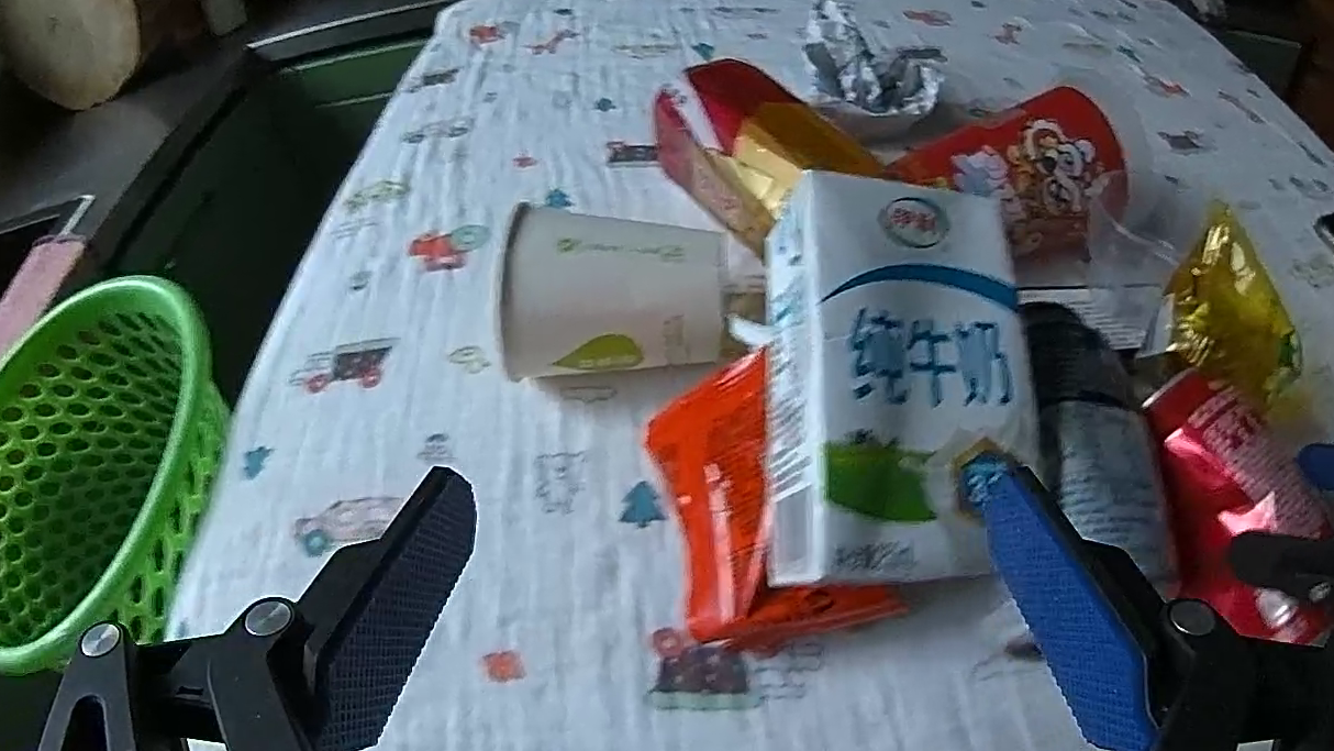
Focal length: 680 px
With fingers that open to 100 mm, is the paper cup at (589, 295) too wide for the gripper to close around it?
no

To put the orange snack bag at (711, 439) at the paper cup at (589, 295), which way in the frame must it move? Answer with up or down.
up

